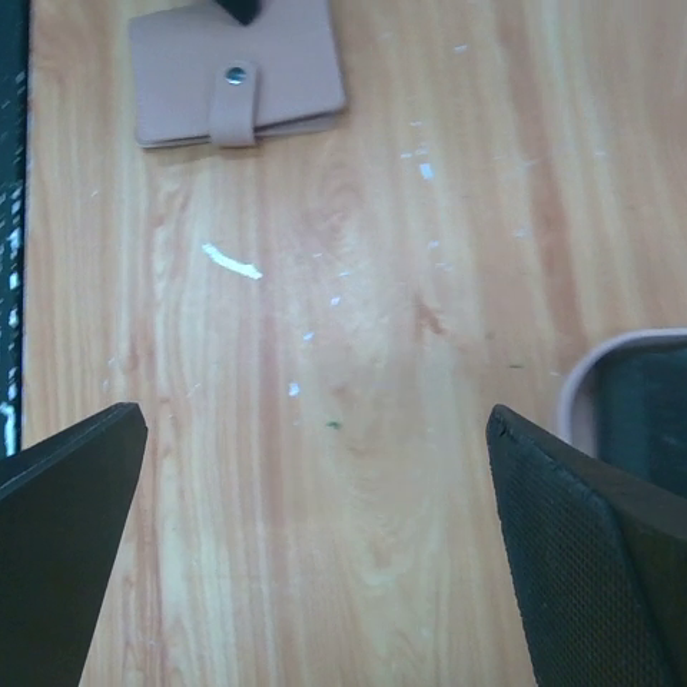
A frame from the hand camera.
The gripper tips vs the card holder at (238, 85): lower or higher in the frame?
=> lower
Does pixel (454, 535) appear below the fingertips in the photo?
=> yes
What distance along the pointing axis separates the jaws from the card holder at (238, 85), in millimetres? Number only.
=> 216
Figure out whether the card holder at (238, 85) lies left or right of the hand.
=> left
